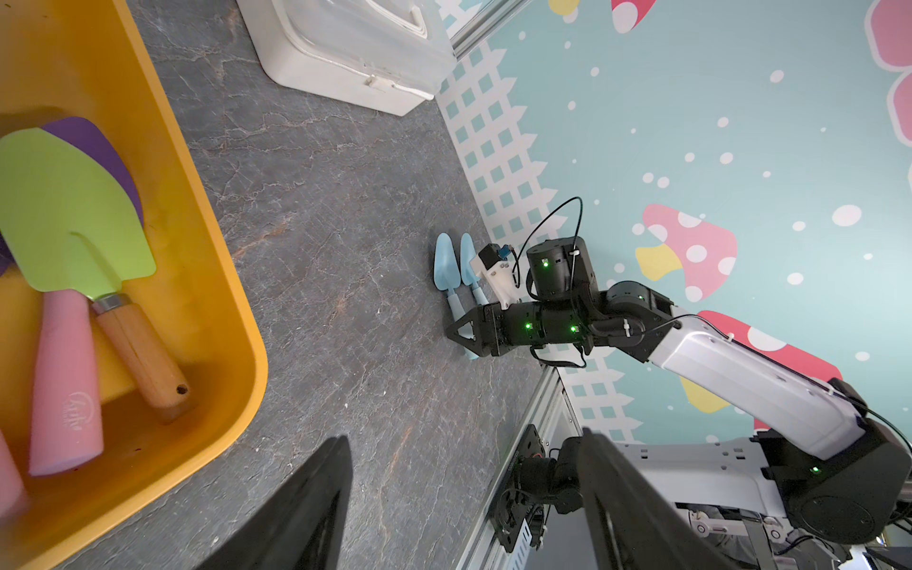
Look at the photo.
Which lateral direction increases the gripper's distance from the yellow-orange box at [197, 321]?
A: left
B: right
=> B
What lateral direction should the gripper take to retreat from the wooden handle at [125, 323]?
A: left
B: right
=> B
